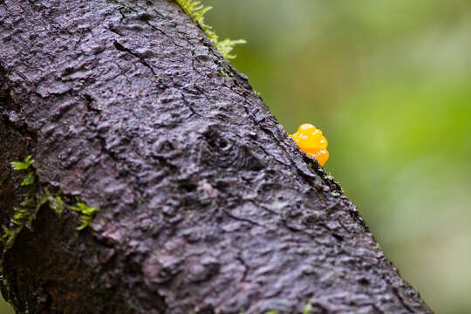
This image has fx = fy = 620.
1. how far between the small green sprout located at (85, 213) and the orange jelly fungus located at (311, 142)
107 millimetres
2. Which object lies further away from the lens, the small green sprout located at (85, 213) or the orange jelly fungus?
The orange jelly fungus
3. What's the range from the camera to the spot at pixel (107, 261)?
173 millimetres
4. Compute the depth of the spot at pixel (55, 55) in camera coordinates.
201 millimetres
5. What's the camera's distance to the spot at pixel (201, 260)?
167 millimetres
